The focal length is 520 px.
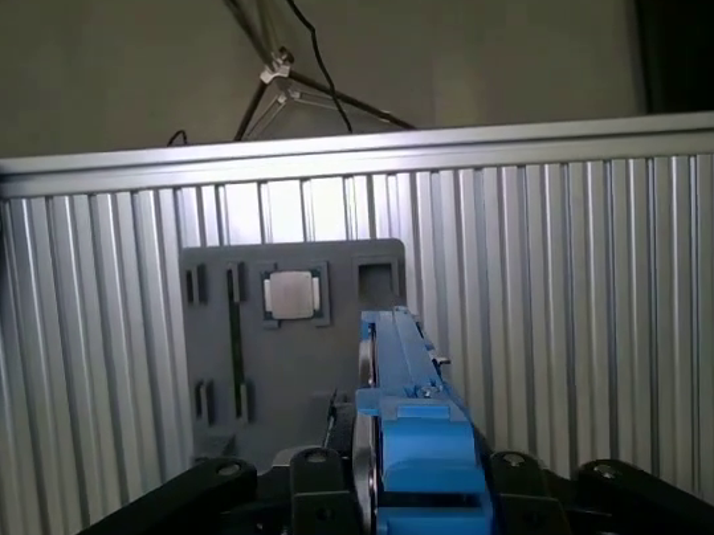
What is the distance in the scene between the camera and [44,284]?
48.5 centimetres

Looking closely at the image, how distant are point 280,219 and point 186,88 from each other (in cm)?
93.0

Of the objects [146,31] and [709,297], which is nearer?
[709,297]

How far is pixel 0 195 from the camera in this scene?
1.567 ft

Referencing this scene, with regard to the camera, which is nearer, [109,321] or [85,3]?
[109,321]

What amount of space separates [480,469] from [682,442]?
0.52 metres

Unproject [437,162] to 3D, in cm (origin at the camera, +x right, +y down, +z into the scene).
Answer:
(7.4, -9.7, 47.6)

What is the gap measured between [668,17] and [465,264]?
1048 mm

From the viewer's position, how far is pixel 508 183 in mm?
478

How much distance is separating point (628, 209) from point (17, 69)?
139.9cm

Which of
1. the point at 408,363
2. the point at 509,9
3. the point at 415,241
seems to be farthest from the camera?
the point at 509,9

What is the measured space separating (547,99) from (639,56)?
24.7 centimetres

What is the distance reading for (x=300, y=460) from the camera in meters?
0.10

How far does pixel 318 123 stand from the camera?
1.21 metres

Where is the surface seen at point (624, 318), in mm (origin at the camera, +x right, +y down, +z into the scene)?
(254, 48, 488)

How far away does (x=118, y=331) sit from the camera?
489mm

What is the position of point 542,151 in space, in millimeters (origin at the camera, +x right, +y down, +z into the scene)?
(172, -107, 476)

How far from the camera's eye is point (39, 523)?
0.51 m

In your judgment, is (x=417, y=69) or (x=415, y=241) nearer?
(x=415, y=241)

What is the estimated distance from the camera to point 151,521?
0.08 meters

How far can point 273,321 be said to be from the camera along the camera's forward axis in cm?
47.2

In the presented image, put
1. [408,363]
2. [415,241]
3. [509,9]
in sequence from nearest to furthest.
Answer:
1. [408,363]
2. [415,241]
3. [509,9]

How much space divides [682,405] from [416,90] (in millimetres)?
946
